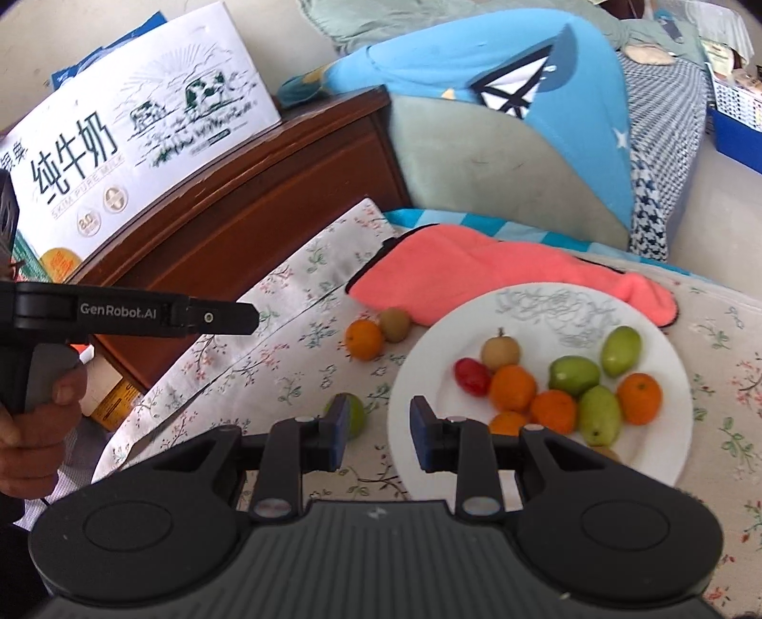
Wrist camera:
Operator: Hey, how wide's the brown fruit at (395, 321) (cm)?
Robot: around 2.7 cm
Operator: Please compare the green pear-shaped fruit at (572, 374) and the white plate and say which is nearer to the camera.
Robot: the green pear-shaped fruit
